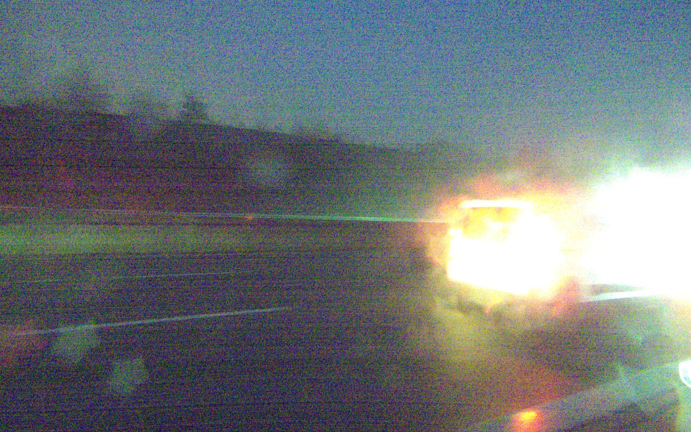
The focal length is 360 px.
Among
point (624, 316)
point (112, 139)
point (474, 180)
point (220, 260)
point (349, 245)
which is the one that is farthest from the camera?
point (112, 139)

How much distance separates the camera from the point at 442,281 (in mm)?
4382

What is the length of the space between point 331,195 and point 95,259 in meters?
37.9

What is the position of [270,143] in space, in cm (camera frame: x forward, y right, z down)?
(4988, -1023, -955)

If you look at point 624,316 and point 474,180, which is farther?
point 624,316

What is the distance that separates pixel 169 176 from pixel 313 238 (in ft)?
93.4

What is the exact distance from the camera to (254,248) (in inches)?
560

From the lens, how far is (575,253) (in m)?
5.39

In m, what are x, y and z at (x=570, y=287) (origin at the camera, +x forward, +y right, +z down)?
(5.25, 3.26, 1.00)

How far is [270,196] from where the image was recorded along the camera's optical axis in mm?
43081

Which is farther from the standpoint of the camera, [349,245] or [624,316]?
[349,245]

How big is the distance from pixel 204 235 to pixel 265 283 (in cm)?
726

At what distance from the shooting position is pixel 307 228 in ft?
51.0

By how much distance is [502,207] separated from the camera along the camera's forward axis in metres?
4.84

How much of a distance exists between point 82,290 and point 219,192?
35.1m

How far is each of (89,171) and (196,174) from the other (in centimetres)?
1012

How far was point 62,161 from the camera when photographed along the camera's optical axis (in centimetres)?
3585

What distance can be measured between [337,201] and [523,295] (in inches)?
1668

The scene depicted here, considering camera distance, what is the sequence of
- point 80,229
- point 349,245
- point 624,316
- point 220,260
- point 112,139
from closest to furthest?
point 624,316
point 220,260
point 80,229
point 349,245
point 112,139

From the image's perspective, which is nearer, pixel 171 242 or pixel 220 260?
pixel 220 260

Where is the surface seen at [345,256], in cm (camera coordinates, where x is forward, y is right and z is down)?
(1245, 0, 134)

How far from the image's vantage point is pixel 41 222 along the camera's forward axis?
12.8 metres

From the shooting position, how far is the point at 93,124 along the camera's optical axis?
42.1 meters
